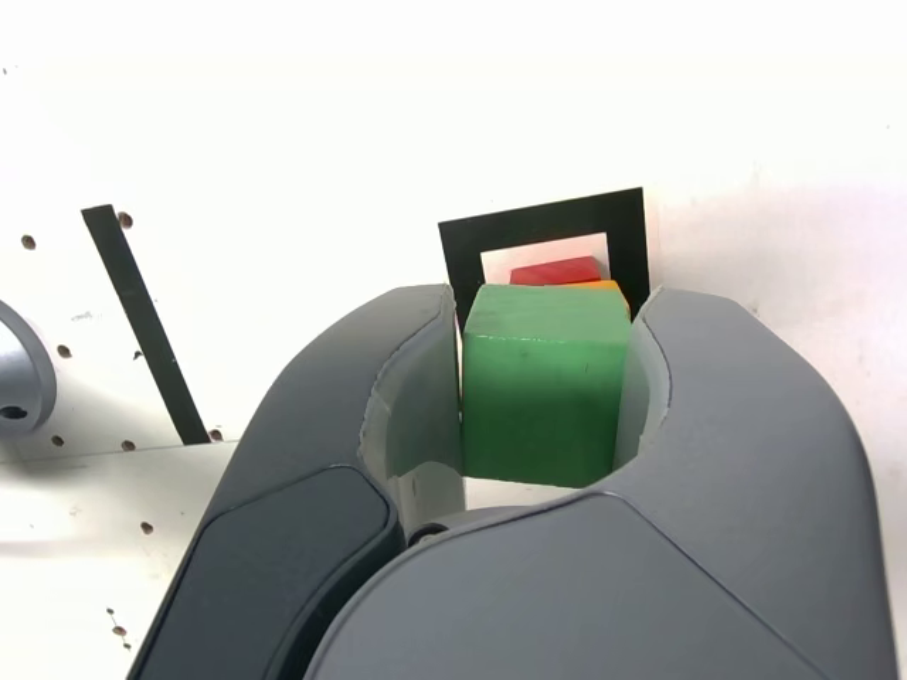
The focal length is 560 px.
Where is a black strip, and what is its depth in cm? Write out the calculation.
Position in the image: (111, 244)
Endpoints: (95, 207), (198, 442)
Apparent span = √((198 - 95)² + (442 - 207)²) = 257 px
Physical span ≈ 14.8 cm
Depth = focal length × physical span / apparent span = 560 × 14.8 / 257 = 32.2 cm
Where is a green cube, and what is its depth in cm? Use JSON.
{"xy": [530, 410], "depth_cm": 11.7}
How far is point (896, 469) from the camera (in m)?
0.291
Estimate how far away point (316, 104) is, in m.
0.260
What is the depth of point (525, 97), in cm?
24.7
